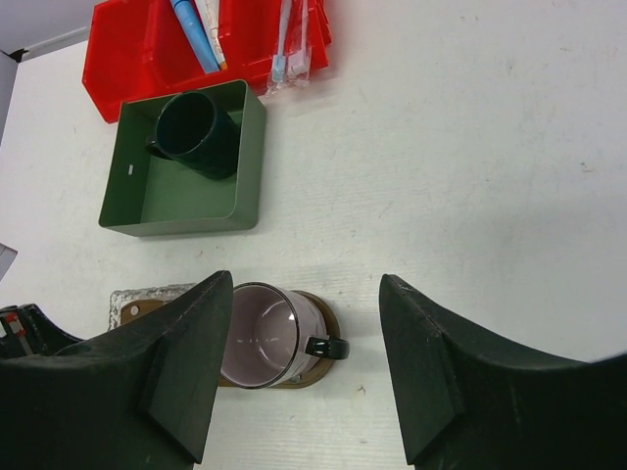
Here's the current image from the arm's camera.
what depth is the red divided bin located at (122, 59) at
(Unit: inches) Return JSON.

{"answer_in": 24.5}

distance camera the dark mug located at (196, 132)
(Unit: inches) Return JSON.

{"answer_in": 20.3}

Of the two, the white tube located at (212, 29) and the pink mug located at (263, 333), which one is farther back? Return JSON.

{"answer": "white tube"}

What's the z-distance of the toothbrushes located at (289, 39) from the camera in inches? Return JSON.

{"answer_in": 19.3}

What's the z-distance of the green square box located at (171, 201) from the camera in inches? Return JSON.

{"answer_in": 21.4}

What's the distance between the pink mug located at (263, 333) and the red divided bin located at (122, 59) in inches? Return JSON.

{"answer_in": 20.2}

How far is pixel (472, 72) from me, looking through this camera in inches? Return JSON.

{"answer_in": 17.4}

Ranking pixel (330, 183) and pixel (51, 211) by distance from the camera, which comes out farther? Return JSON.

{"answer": "pixel (51, 211)"}

